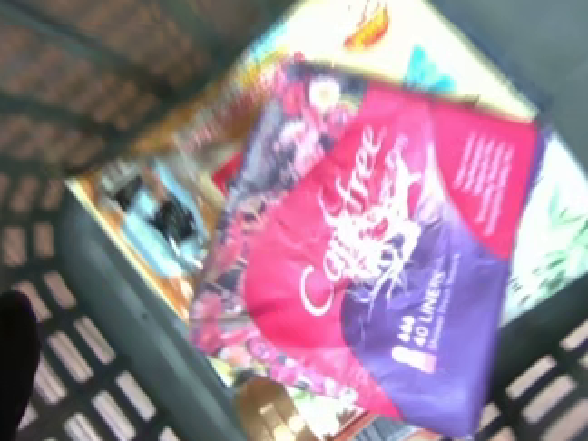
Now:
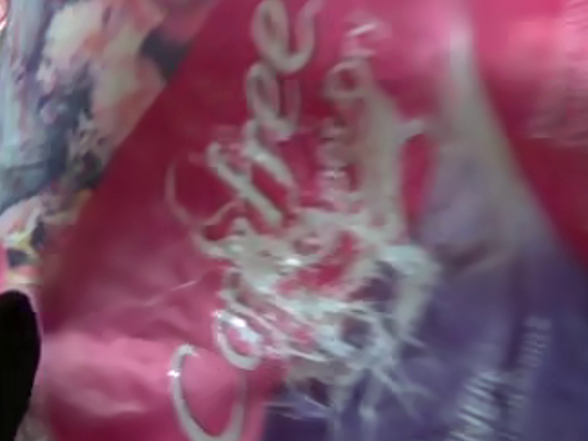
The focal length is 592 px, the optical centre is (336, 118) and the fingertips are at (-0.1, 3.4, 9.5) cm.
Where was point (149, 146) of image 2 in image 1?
[314, 176]
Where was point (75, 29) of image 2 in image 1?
[293, 130]
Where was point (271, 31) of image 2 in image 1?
[367, 138]
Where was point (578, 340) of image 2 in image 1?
[464, 261]
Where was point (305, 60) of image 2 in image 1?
[378, 150]
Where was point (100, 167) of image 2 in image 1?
[295, 183]
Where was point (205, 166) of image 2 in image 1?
[334, 186]
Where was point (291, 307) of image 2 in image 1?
[360, 247]
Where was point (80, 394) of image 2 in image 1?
[261, 286]
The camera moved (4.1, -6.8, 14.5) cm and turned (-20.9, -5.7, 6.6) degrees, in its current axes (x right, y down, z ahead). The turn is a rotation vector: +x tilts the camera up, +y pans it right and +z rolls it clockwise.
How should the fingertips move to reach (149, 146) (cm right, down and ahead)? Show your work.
Same point in image 1: (314, 176)
Lens distortion: small
With the camera's turn undone = (314, 176) rotated by (20.9, 5.7, -6.6) degrees = (368, -45)
Disparity in x = 368 − 149 = 219 px
Pixels from centre = 368 − 336 = 32 px
Depth = (focal length × move right − pixels from centre × move ahead) ÷ disparity = (592 × 4.1 − 32 × 14.5) ÷ 219 = (2427.2 − 464) ÷ 219 = 1963.2 ÷ 219 = 9.0 cm
Right of the camera = (x − centre x) × depth ÷ focal length = (149 − 336) × 9.0 ÷ 592 = -2.8 cm
Down from the camera = (y − centre y) × depth ÷ focal length = (146 − 118) × 9.0 ÷ 592 = 0.4 cm
From the fingertips = (right, down, depth) − fingertips = (-2.8, 0.4, 9.0) − (-0.1, 3.4, 9.5) = (-2.7, -3.0, -0.5) cm
Is that point where the fingertips would close? no
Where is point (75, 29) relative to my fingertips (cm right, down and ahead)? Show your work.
Same point in image 1: (293, 130)
Lens distortion: small
With the camera's turn undone = (293, 130) rotated by (20.9, 5.7, -6.6) degrees = (340, -92)
Disparity in x = 340 − 75 = 265 px
Pixels from centre = 340 − 336 = 4 px
Depth = (focal length × move right − pixels from centre × move ahead) ÷ disparity = (592 × 4.1 − 4 × 14.5) ÷ 265 = (2427.2 − 58) ÷ 265 = 2369.2 ÷ 265 = 8.9 cm
Right of the camera = (x − centre x) × depth ÷ focal length = (75 − 336) × 8.9 ÷ 592 = -3.9 cm
Down from the camera = (y − centre y) × depth ÷ focal length = (29 − 118) × 8.9 ÷ 592 = -1.3 cm
From the fingertips = (right, down, depth) − fingertips = (-3.9, -1.3, 8.9) − (-0.1, 3.4, 9.5) = (-3.8, -4.7, -0.6) cm
Is that point where the fingertips would close? no
